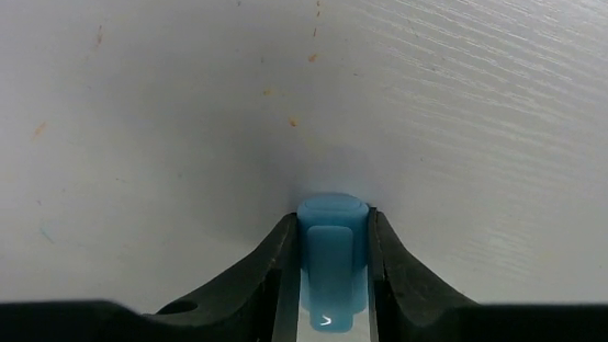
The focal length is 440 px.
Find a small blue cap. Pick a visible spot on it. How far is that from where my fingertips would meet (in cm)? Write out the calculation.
Where the fingertips would meet: at (335, 222), depth ≈ 14.9 cm
Small blue cap: at (333, 220), depth ≈ 13.5 cm
Ahead = object depth - fingertip depth = 13.5 - 14.9 = -1.4 cm
Right of the fingertips ≈ 0.0 cm
Down from the fingertips ≈ -0.2 cm
Total distance = √(ahead² + right² + down²) = √((-1.4)² + 0.0² + (-0.2)²) = 1.4 cm
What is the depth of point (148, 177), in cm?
14.4
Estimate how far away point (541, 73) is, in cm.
13.0
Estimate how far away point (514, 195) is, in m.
0.144
